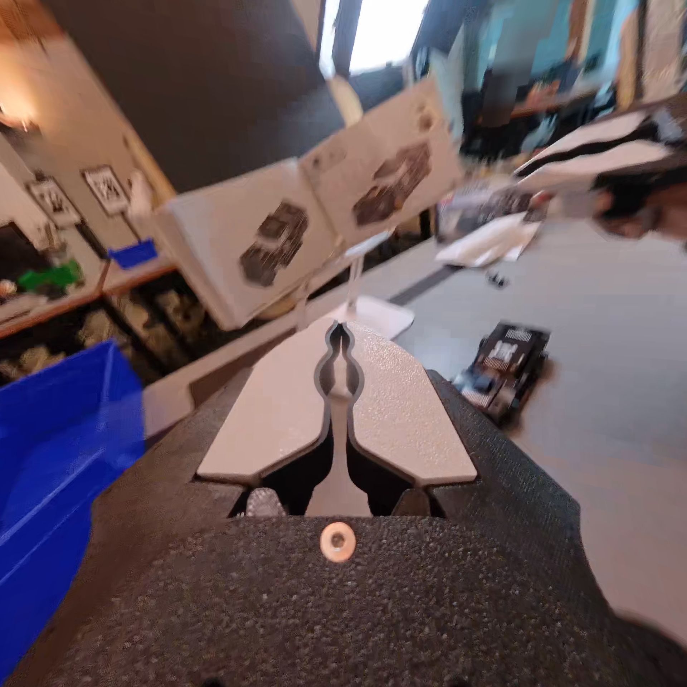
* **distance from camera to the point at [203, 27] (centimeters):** 29.5
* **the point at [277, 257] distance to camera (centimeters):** 32.6
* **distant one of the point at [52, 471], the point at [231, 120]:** point at [52, 471]
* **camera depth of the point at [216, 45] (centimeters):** 30.3
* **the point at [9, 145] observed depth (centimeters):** 317.6
